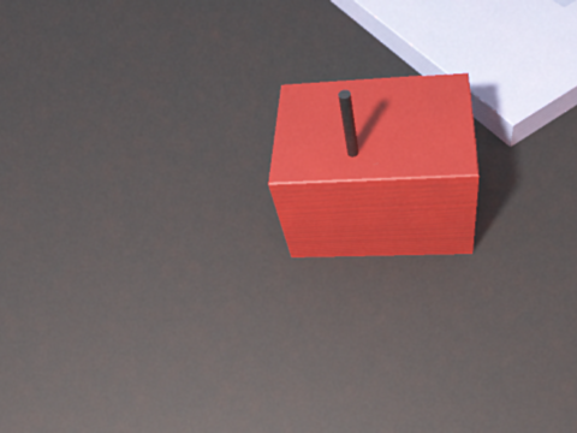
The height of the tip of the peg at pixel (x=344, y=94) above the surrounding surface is 3.0 cm.
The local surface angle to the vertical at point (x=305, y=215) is 0°.
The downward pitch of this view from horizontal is 53°.
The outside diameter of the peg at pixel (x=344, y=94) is 0.4 cm.
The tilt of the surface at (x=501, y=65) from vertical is 90°.
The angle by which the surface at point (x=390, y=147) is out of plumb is 90°.
